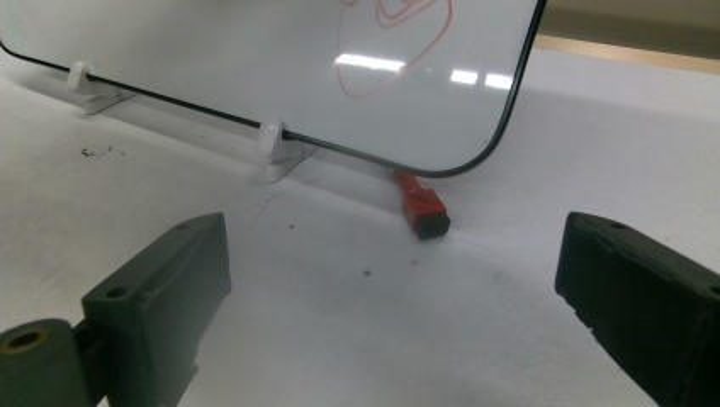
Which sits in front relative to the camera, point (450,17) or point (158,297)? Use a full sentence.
In the depth comparison of point (450,17) and point (158,297), the closer one is point (158,297).
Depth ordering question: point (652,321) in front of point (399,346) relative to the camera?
Yes
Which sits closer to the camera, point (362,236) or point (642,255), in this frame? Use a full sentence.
Of point (362,236) and point (642,255), nearest the camera position is point (642,255).
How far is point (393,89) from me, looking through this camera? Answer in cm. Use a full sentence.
Relative to the camera, point (393,89) sits at a depth of 17.2 centimeters.
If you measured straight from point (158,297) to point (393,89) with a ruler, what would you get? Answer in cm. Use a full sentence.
The real-world distance between point (158,297) and point (393,89) is approximately 13.9 centimeters.
